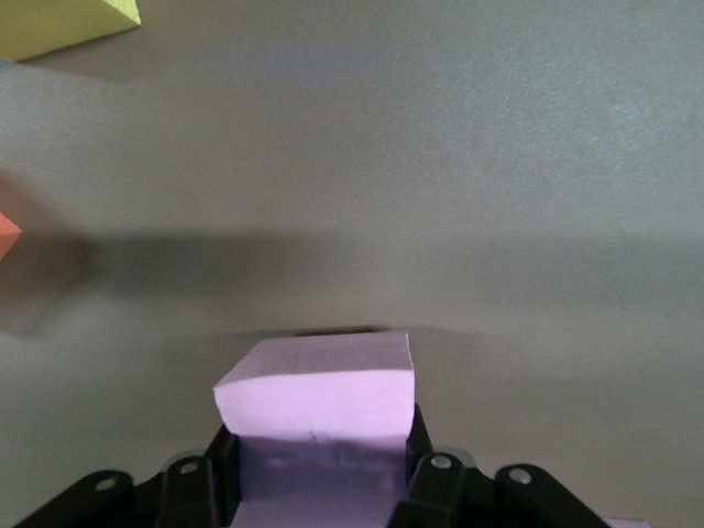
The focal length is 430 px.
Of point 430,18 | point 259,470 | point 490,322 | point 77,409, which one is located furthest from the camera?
point 77,409

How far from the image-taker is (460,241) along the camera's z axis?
197mm

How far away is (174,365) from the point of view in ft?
0.717

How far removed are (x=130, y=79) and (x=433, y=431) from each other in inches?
8.79

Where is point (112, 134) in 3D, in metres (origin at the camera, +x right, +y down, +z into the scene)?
(-0.114, -0.062, 0.199)

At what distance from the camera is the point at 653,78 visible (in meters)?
0.180

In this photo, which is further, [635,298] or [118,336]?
[118,336]

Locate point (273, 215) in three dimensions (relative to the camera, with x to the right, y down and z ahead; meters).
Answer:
(-0.038, -0.024, 0.201)

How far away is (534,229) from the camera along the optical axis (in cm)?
19.4

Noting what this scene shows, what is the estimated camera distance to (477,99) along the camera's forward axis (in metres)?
0.186

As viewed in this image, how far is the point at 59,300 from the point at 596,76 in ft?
0.905

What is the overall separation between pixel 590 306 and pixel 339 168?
0.134m

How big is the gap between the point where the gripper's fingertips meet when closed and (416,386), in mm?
64

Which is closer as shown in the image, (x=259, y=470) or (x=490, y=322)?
(x=259, y=470)

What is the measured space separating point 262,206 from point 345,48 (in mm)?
79

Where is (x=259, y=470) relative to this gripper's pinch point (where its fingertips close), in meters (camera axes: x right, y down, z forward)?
(-0.018, 0.002, -0.037)

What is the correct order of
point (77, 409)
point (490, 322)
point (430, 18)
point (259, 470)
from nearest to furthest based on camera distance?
1. point (259, 470)
2. point (430, 18)
3. point (490, 322)
4. point (77, 409)

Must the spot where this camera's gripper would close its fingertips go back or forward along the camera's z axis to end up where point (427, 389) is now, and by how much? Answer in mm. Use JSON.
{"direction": "forward", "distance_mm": 48}

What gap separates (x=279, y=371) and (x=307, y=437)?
0.80 inches

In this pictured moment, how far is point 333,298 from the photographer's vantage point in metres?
0.206

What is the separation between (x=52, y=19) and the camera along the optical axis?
170 mm

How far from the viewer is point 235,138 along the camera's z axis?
0.195m

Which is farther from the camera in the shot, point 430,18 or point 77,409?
point 77,409

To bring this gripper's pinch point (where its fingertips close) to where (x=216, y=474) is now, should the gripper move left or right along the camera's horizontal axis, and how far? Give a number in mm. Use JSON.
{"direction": "left", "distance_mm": 27}

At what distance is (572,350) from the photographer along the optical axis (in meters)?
0.203

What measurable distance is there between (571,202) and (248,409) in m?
0.162

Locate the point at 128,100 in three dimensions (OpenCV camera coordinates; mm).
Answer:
(-105, -76, 195)
